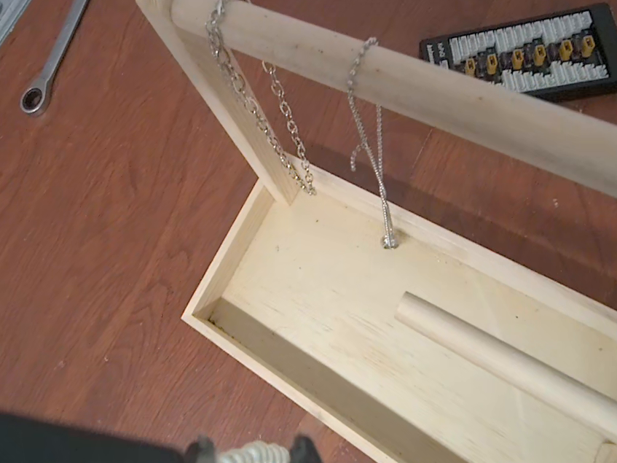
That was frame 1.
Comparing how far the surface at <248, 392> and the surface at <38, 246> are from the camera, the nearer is the surface at <248, 392>.
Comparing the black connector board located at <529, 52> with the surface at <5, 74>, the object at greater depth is the surface at <5, 74>.
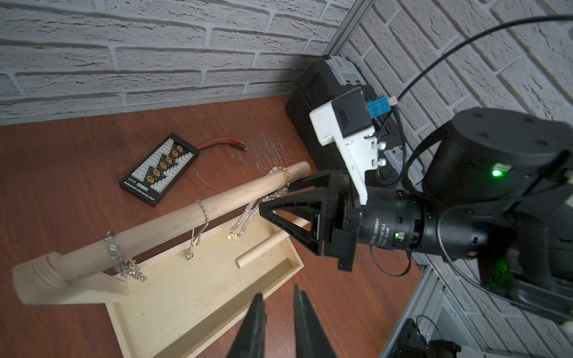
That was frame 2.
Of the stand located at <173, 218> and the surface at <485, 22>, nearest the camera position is the stand located at <173, 218>.
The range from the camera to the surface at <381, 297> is 53 cm.
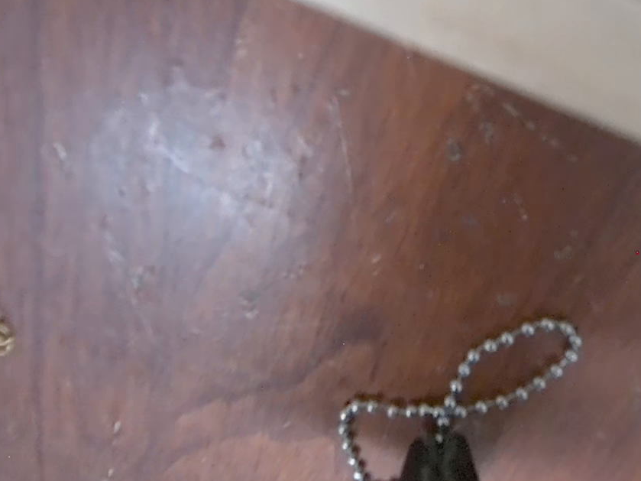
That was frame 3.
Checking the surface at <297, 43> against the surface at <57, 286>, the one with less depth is the surface at <297, 43>.
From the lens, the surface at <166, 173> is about 8 cm away.
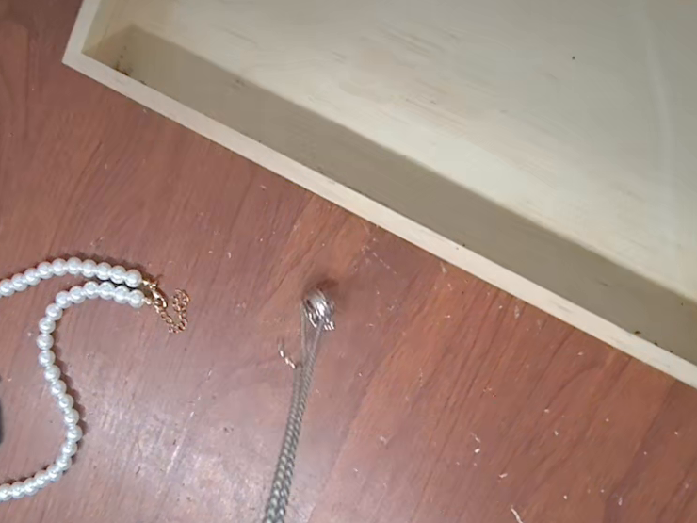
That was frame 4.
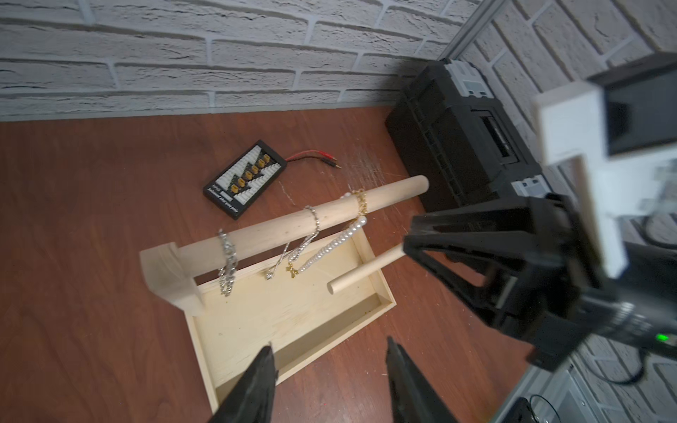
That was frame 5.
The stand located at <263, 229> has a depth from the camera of 16 cm.
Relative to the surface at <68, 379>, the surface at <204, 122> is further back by 18 cm.
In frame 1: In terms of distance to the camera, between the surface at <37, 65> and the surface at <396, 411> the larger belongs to the surface at <37, 65>.
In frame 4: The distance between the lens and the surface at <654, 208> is 28 cm.
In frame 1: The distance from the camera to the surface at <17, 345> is 43 cm.
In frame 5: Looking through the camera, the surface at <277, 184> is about 45 cm away.
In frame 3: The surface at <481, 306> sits 8 cm from the camera.
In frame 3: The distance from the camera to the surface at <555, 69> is 6 cm.
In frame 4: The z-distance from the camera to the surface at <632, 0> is 28 cm.
